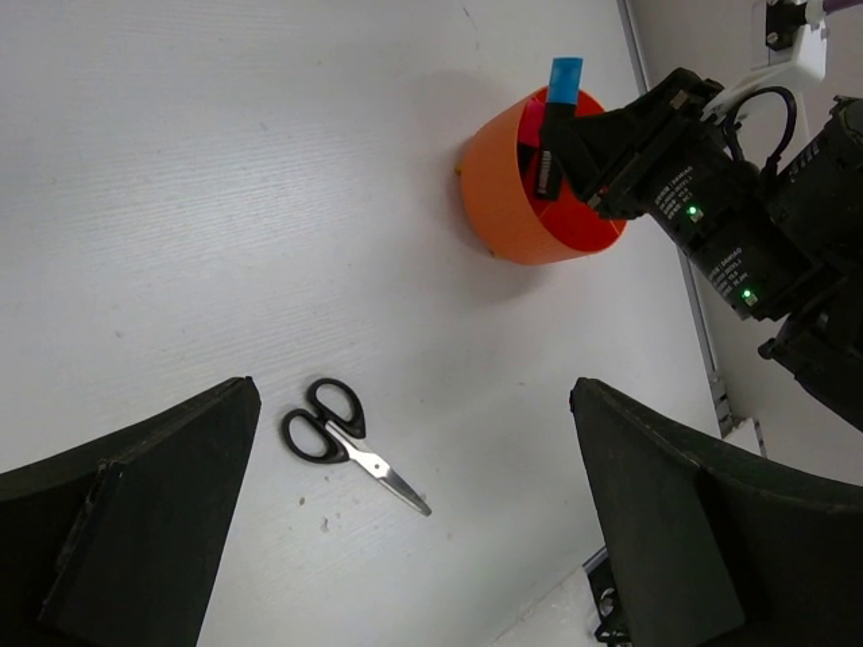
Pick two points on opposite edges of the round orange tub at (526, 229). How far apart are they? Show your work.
Actual size: about 13.5 cm
Edges: (488, 123), (569, 257)
Size in the image = sqrt((569 - 488)^2 + (257 - 123)^2) = 157 px
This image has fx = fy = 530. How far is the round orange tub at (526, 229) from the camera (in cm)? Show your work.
Depth = focal length * actual size / size in the image = 530 * 13.5 / 157 = 45.6 cm
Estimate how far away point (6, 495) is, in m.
0.069
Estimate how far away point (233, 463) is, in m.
0.132
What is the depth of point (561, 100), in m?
0.391
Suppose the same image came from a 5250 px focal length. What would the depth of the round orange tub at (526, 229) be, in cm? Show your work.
Depth = focal length * actual size / size in the image = 5250 * 13.5 / 157 = 451.4 cm
